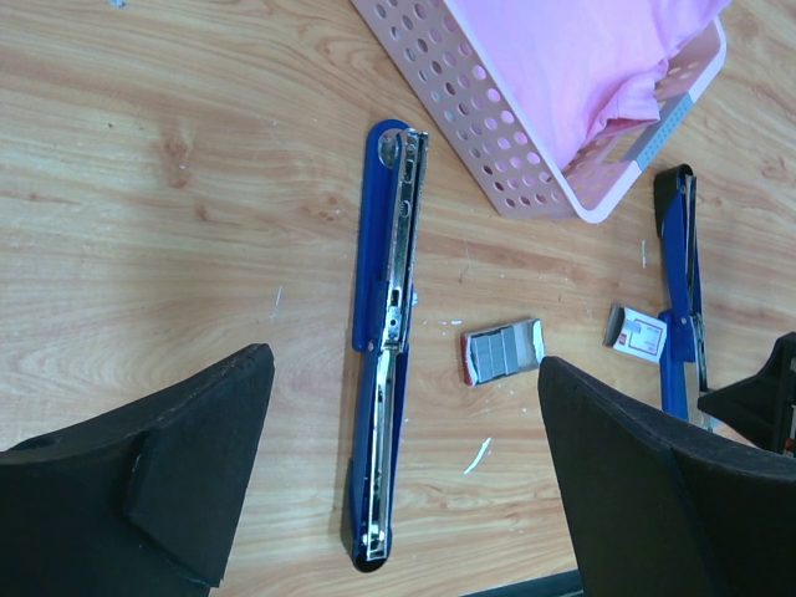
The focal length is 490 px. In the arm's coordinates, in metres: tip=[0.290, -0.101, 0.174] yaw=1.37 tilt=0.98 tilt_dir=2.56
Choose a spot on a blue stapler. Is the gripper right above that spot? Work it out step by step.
Blue stapler: pixel (396, 149)
Going straight down, the gripper lands at: (275, 332)
Offset right in the picture ≈ 0.066 m
Offset up in the picture ≈ 0.114 m
Picture right, in the arm's axes = (cos(yaw), sin(yaw)) = (cos(1.37), sin(1.37)) = (0.199, 0.980)
Picture up, in the arm's axes = (-sin(yaw), cos(yaw)) = (-0.980, 0.199)
Move = offset right × picture right + offset up × picture up = 0.066 × (0.199, 0.980) + 0.114 × (-0.980, 0.199) = (-0.099, 0.087) m
New position = tip + move = (0.290, -0.101) + (-0.099, 0.087) = (0.191, -0.014) m
Length of the move = √((-0.099)² + 0.087²) = 0.132 m
Lined up (within 0.02 m)? 0.132 ≥ 0.02, so no
